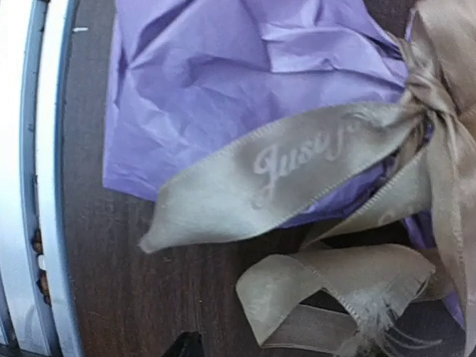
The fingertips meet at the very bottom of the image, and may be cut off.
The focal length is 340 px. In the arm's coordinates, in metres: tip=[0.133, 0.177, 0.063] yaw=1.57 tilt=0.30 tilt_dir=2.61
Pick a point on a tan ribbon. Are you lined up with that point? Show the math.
Tan ribbon: pixel (473, 79)
Where the gripper would land: (256, 281)
Error right in the picture ~ 0.049 m
Error up in the picture ~ 0.077 m
Picture right, in the arm's axes = (cos(yaw), sin(yaw)) = (cos(1.57), sin(1.57)) = (0.001, 1.000)
Picture up, in the arm's axes = (-sin(yaw), cos(yaw)) = (-1.000, 0.001)
Move = error right * picture right + error up * picture up = 0.049 * (0.001, 1.000) + 0.077 * (-1.000, 0.001) = (-0.077, 0.049) m
New position = tip + move = (0.133, 0.177) + (-0.077, 0.049) = (0.056, 0.226) m
Length of the move = sqrt((-0.077)**2 + 0.049**2) = 0.091 m
Lined up (within 0.02 m)? 0.091 >= 0.02, so no
